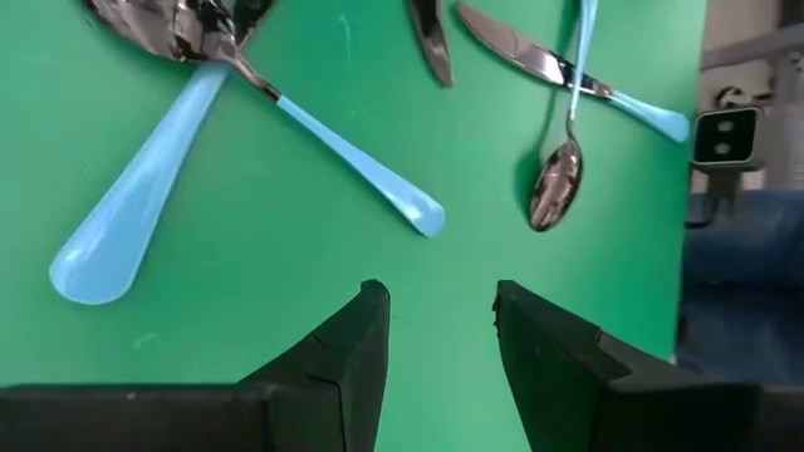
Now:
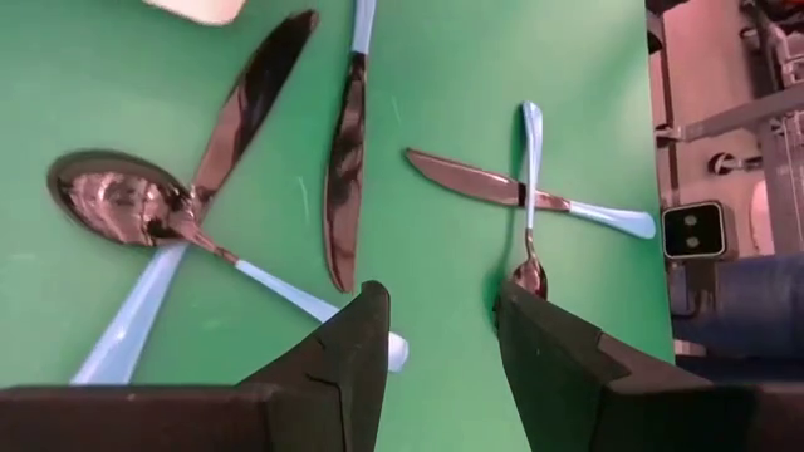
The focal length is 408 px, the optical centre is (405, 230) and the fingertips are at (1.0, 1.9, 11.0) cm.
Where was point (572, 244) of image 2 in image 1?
[607, 134]
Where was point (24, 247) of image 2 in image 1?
[32, 50]
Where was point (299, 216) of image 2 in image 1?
[343, 58]
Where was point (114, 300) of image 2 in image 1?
[140, 129]
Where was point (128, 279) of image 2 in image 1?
[159, 103]
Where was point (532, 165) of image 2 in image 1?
[582, 41]
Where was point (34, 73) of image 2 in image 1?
out of view
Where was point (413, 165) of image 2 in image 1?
[462, 20]
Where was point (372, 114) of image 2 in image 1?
out of view
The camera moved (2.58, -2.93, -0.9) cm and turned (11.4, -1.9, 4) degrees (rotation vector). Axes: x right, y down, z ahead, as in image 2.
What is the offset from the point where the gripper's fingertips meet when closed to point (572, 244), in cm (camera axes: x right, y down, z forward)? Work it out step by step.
Same point in image 1: (607, 134)
Lens distortion: small
With the camera's turn undone = (607, 134) rotated by (-11.4, 1.9, -4) degrees = (613, 202)
Shift in y = 202 - 244 = -42 px
Pixels from centre = 202 - 230 = -28 px
Depth = (focal length · move down - pixels from centre · move ahead) / shift = (408 · (-2.93) - (-28) · (-0.9)) / (-42) = (-1195.44 - 25.2) / (-42) = -1220.64 / (-42) = 29.1 cm
Right of the camera = (x - centre x) · depth / focal length = (572 - 405) · 29.1 / 408 = 11.9 cm
Down from the camera = (y - centre y) · depth / focal length = (244 - 230) · 29.1 / 408 = 1.0 cm
From the fingertips = (right, down, depth) - fingertips = (11.9, 1.0, 29.1) - (1.0, 1.9, 11.0) = (10.9, -0.9, 18.1) cm
Would the fingertips close on that exact spot? no
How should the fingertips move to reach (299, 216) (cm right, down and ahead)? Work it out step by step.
Same point in image 1: (343, 58)
Lens distortion: small
With the camera's turn undone = (343, 58) rotated by (-11.4, 1.9, -4) degrees = (352, 152)
Shift in y = 152 - 216 = -64 px
Pixels from centre = 152 - 230 = -78 px
Depth = (focal length · move down - pixels from centre · move ahead) / shift = (408 · (-2.93) - (-78) · (-0.9)) / (-64) = (-1195.44 - 70.2) / (-64) = -1265.64 / (-64) = 19.8 cm
Right of the camera = (x - centre x) · depth / focal length = (299 - 405) · 19.8 / 408 = -5.1 cm
Down from the camera = (y - centre y) · depth / focal length = (216 - 230) · 19.8 / 408 = -0.7 cm
From the fingertips = (right, down, depth) - fingertips = (-5.1, -0.7, 19.8) - (1.0, 1.9, 11.0) = (-6.1, -2.6, 8.8) cm
Would the fingertips close on that exact spot? no
